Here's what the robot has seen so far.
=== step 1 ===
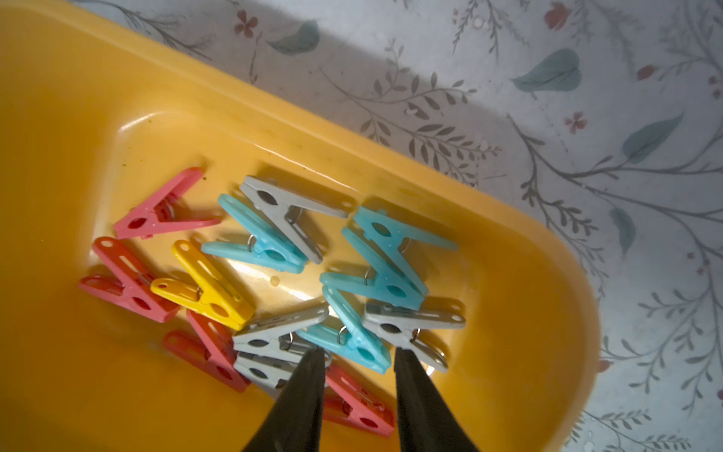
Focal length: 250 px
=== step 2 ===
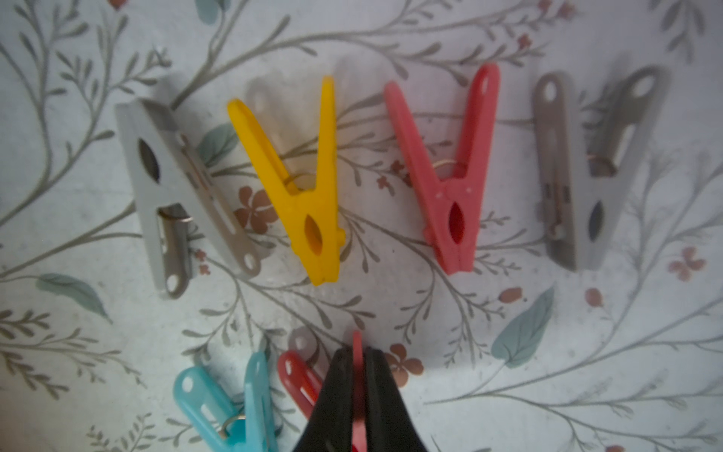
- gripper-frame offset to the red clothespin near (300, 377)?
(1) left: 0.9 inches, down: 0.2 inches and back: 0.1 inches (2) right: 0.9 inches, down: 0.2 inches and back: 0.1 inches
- (1) left: 0.9 inches, down: 0.2 inches and back: 0.1 inches
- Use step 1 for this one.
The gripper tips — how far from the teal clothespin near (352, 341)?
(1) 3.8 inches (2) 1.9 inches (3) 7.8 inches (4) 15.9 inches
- (2) 1.9 inches
